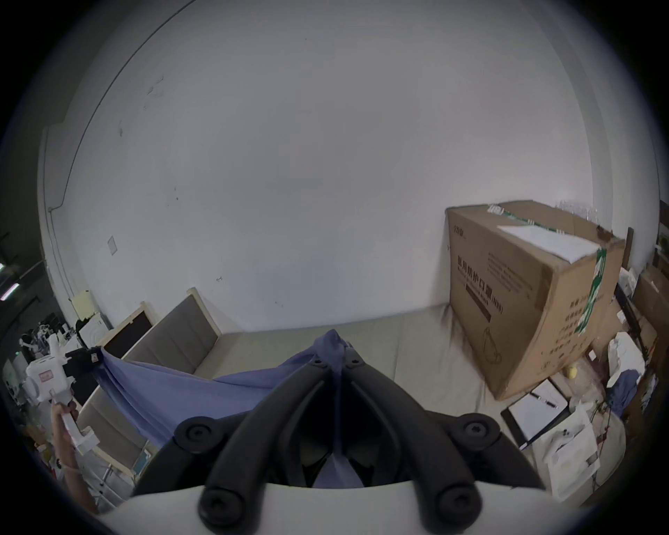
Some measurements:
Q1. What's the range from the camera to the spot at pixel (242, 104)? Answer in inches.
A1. ~25.2 in

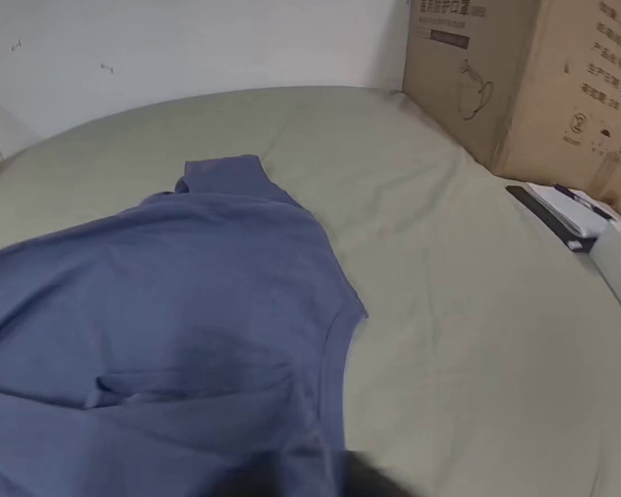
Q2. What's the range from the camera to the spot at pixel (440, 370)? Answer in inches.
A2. ~8.6 in

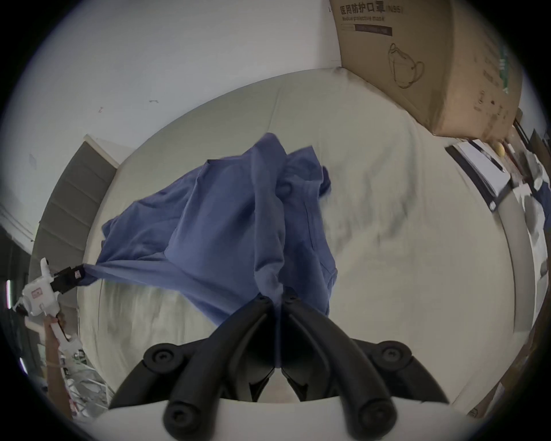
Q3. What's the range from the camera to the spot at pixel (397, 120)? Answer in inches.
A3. ~9.8 in

